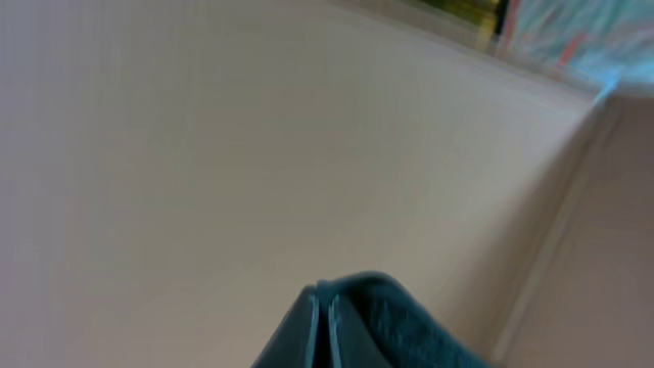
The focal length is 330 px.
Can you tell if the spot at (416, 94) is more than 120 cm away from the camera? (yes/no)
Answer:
No.
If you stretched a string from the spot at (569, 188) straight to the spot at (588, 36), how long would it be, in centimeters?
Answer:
131.1 cm.
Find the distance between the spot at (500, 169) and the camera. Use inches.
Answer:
25.4 in.
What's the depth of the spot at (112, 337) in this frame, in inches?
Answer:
17.2 in.
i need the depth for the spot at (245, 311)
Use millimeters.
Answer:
514 mm.
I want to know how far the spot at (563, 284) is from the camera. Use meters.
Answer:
0.788 m.
